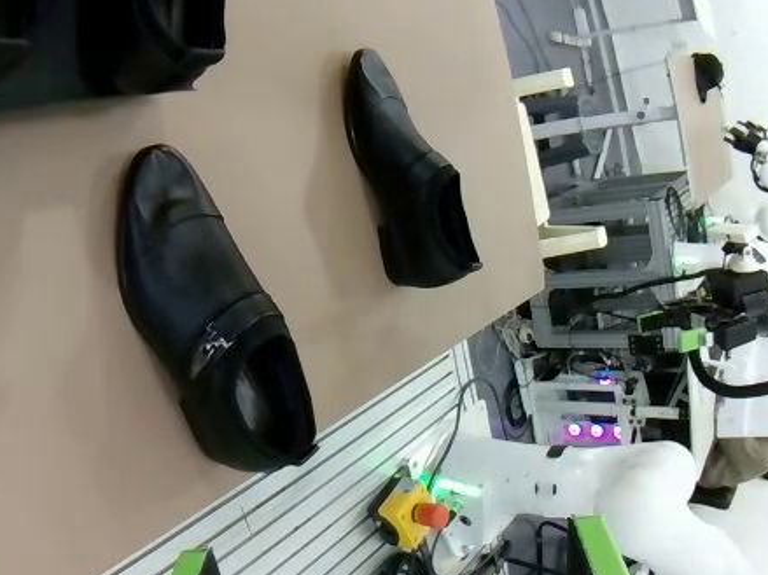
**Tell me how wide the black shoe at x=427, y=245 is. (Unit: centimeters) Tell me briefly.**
About 8.5 cm, judging by the image.

